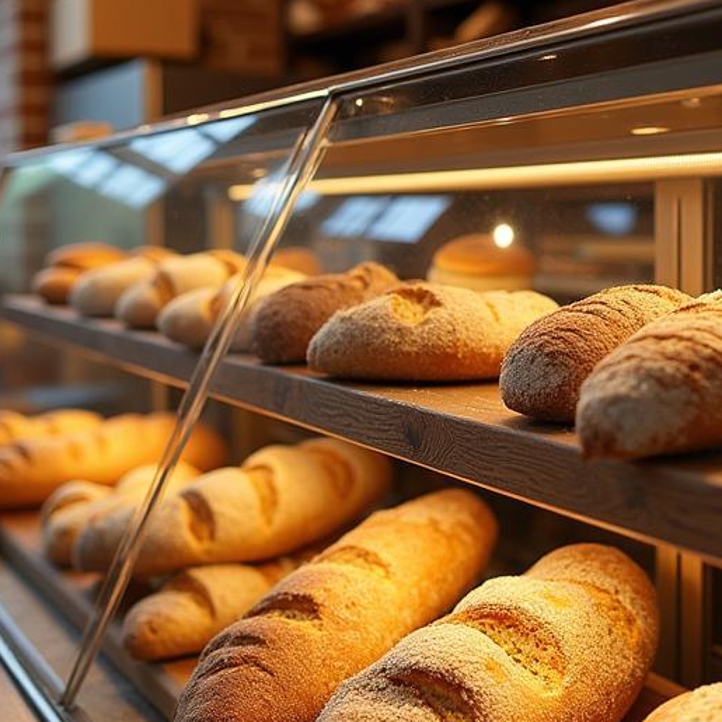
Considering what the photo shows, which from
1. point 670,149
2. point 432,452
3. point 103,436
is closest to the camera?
point 432,452

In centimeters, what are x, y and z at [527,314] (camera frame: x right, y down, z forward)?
(17, -5, 130)

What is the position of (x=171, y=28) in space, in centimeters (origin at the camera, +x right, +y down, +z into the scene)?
(-66, -116, 463)

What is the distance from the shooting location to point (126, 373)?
2.54m

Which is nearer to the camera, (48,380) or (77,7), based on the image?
(48,380)

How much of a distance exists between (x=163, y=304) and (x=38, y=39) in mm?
3376

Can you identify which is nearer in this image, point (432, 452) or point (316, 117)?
point (432, 452)

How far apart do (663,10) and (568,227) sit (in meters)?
0.53

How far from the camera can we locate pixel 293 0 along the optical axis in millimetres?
5024

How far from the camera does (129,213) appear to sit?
2262 mm

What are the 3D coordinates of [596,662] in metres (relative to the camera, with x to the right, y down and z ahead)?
(0.20, 0.26, 1.13)

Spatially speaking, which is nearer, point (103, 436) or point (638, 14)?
point (638, 14)

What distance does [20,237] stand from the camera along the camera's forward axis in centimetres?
268

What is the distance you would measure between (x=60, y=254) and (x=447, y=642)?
161 centimetres

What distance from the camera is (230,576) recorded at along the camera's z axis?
1576mm

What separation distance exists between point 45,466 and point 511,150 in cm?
124

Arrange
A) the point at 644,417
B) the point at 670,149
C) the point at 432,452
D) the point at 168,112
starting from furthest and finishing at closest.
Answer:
the point at 168,112, the point at 670,149, the point at 432,452, the point at 644,417

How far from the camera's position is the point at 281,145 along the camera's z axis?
1538mm

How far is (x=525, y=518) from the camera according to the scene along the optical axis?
1.61m

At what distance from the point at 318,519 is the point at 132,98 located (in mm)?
2824

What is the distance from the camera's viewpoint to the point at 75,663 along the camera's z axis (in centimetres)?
156

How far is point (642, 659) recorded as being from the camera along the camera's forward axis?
1.19m

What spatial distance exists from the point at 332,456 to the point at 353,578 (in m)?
0.41
